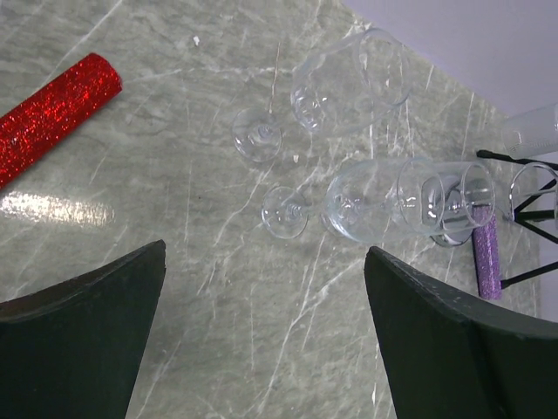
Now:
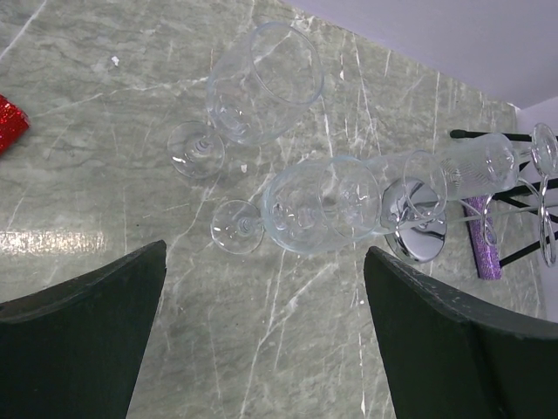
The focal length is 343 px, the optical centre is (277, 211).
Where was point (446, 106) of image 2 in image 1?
[476, 126]
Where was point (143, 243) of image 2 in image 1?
[202, 215]
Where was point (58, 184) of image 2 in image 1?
[136, 149]
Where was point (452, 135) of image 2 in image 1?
[478, 154]
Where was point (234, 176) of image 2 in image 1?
[286, 165]
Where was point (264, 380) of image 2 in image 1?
[292, 358]
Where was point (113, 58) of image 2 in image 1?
[195, 37]
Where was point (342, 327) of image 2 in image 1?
[363, 320]
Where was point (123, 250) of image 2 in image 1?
[185, 218]
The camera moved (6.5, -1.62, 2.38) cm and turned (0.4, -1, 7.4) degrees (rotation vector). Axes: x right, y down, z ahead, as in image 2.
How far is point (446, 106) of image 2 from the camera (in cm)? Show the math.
Same point in image 1: (476, 126)
Lens distortion: small
Corrected for the turn = (476, 126) rotated by (-0.4, 1, -7.4) degrees = (471, 102)
Disparity in x = 471 − 446 = 25 px
Pixels from centre = 471 − 277 = 194 px
Depth = (focal length × move right − pixels from centre × move ahead) / disparity = (343 × 6.5 − 194 × 2.38) / 25 = (2229.5 − 461.72) / 25 = 1767.78 / 25 = 70.7 cm
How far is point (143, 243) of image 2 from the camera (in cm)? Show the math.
Same point in image 1: (202, 215)
Lens distortion: small
Corrected for the turn = (202, 215) rotated by (-0.4, 1, -7.4) degrees = (210, 227)
Disparity in x = 210 − 143 = 67 px
Pixels from centre = 210 − 277 = -67 px
Depth = (focal length × move right − pixels from centre × move ahead) / disparity = (343 × 6.5 − (-67) × 2.38) / 67 = (2229.5 − (-159.46)) / 67 = 2388.96 / 67 = 35.7 cm
